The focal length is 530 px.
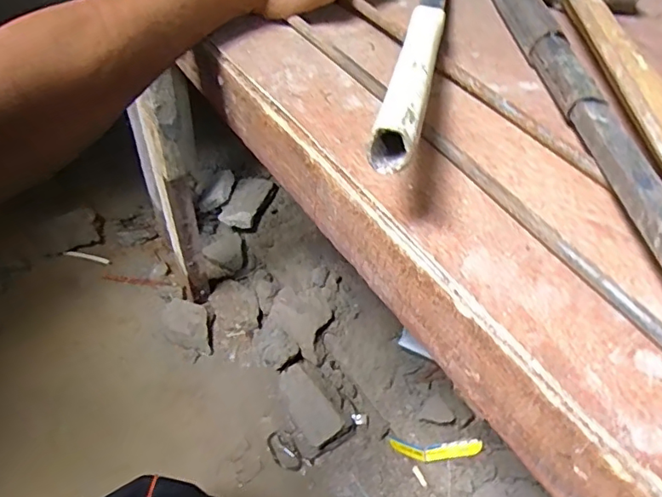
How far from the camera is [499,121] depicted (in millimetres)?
339

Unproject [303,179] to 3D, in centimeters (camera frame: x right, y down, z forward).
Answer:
(-1.9, -4.7, 36.2)

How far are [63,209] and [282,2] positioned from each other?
0.958 metres

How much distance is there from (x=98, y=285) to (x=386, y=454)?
663 millimetres

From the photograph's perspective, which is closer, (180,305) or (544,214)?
(544,214)

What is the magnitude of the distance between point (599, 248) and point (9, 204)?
3.846 feet

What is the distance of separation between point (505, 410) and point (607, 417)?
0.186 ft

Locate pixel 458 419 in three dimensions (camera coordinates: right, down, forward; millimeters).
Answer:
(201, 270, 831)

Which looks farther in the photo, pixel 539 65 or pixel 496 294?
pixel 539 65

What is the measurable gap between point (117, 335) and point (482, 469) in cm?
68.8

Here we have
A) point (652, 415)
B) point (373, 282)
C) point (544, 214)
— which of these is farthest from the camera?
point (373, 282)

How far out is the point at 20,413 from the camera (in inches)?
34.86

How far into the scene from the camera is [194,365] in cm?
95.1

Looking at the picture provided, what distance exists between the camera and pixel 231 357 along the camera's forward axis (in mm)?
959

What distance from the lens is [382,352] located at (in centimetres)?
93.3

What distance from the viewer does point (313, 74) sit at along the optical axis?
379 mm

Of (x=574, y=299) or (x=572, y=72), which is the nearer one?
(x=574, y=299)

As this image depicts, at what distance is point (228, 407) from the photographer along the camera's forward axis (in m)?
0.901

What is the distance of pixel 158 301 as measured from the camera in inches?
41.40

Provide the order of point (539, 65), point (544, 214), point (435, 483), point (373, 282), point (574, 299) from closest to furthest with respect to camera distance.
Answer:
point (574, 299), point (544, 214), point (373, 282), point (539, 65), point (435, 483)

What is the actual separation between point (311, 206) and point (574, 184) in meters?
0.166

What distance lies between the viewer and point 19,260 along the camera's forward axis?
44.99 inches

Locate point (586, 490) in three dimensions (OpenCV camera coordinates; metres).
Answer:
(0.112, 0.106, 0.231)
